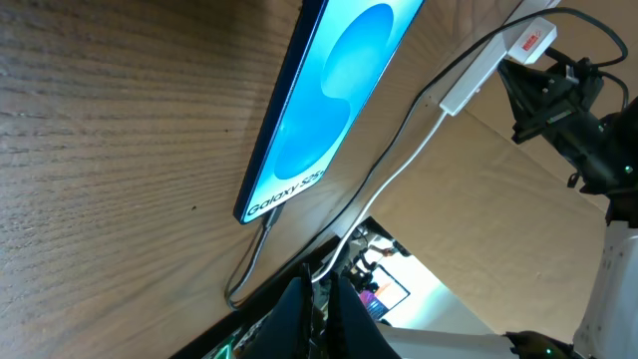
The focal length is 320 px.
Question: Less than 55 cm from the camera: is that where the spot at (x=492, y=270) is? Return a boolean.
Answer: false

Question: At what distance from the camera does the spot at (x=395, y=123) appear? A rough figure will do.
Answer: Its depth is about 34 cm.

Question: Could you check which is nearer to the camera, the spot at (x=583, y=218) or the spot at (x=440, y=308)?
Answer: the spot at (x=583, y=218)

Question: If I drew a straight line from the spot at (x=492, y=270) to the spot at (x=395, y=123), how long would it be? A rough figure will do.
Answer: Around 73 cm.

